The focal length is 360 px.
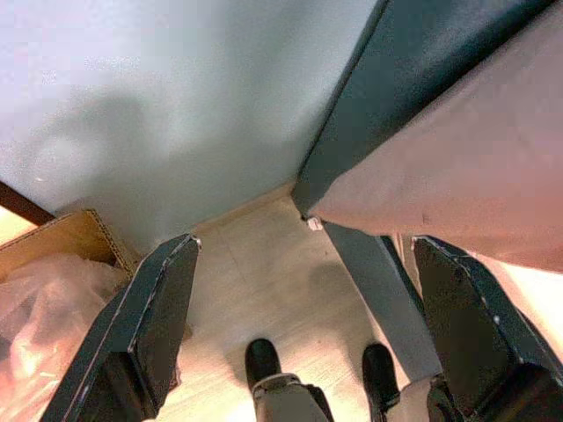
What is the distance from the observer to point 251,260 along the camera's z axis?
30.80 inches

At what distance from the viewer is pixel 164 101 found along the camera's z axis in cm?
38.4

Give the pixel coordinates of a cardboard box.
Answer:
(62,247)

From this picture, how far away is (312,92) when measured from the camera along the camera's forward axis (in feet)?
1.70

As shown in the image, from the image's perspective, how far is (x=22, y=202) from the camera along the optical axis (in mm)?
430

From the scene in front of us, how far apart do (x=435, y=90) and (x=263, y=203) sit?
1.575 ft

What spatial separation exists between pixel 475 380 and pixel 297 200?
0.72 m

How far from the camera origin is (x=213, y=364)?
2.316 ft

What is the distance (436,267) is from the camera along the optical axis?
0.10 m

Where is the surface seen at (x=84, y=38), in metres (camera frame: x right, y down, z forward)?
(-0.156, -0.133, 0.275)

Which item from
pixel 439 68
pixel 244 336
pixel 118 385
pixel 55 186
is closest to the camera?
pixel 118 385

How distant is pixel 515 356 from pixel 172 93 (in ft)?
1.26

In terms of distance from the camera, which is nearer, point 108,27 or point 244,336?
point 108,27

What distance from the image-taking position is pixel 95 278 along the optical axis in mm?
462

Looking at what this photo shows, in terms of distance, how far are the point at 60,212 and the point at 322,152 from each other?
15.87 inches

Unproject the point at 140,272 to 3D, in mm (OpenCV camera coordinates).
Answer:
(-34, 15, 84)

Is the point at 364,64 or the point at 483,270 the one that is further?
the point at 364,64

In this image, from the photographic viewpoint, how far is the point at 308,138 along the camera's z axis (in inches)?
25.20
